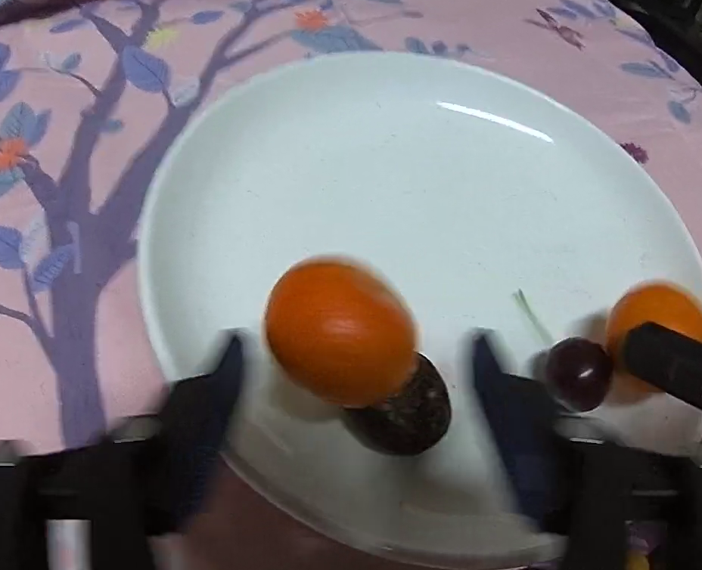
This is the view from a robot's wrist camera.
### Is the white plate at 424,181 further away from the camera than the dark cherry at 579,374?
yes

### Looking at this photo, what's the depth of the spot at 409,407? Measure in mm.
about 141 millimeters

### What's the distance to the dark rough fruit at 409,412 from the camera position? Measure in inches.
about 5.5 inches

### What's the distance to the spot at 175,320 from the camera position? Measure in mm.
about 142 millimeters

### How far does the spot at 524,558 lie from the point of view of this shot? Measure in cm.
about 10.9 centimeters

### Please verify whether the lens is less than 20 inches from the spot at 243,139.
yes

